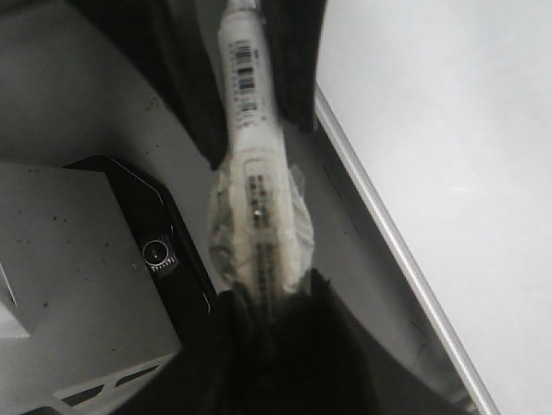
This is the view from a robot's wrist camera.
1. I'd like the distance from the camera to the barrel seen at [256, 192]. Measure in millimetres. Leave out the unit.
115
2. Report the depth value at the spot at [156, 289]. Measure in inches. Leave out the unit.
34.4
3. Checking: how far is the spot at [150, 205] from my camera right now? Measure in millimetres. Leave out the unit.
968
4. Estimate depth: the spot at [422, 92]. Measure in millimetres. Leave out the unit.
356
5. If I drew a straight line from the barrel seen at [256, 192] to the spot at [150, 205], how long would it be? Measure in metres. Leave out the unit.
0.893
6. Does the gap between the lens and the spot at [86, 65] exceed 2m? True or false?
false
